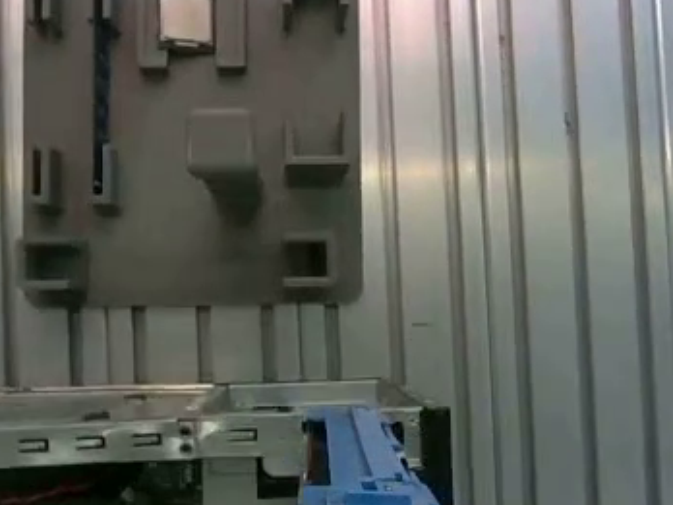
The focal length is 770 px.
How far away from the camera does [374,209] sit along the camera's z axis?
48.6 cm

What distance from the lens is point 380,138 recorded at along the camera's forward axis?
1.625 ft

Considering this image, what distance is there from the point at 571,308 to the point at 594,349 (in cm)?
3.0

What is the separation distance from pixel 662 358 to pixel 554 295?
0.265ft

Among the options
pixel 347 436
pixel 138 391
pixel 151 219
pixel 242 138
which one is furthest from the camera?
pixel 151 219

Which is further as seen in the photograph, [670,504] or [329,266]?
[670,504]

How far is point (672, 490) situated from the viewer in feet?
1.58

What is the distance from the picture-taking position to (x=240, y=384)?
468 millimetres

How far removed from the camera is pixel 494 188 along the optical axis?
0.49 m

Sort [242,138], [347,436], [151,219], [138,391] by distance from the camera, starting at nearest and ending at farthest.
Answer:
[347,436] → [242,138] → [138,391] → [151,219]

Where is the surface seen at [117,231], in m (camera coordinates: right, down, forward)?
(-0.135, -0.013, 0.470)

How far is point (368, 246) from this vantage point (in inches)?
19.06

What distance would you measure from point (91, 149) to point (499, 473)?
318mm

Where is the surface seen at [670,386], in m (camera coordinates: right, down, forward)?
(0.212, 0.085, 0.487)

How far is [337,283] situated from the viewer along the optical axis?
0.47 m

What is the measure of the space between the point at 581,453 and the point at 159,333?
0.901ft

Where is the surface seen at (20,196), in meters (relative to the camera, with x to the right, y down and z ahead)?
(-0.197, -0.035, 0.473)

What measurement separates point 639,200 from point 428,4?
0.607 feet

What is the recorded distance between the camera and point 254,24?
0.48 meters

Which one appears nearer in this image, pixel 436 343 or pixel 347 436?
pixel 347 436

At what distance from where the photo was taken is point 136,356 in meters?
0.47

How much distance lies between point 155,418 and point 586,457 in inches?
11.66

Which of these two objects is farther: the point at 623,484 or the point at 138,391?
the point at 623,484
